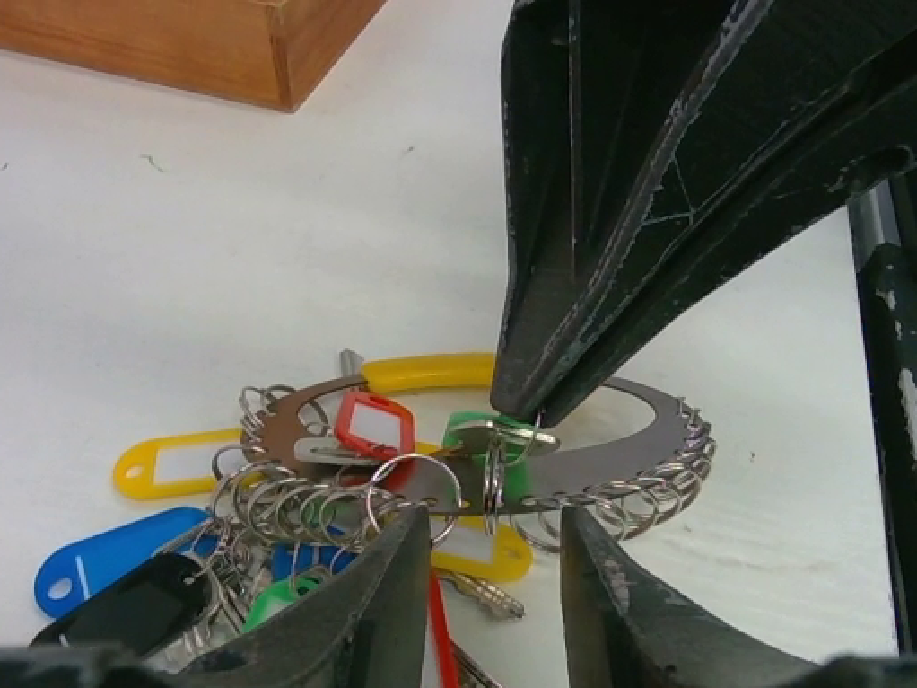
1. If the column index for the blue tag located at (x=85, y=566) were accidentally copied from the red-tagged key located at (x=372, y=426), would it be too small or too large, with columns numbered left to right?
too large
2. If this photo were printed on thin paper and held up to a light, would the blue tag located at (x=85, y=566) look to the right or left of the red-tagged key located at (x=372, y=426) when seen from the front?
left
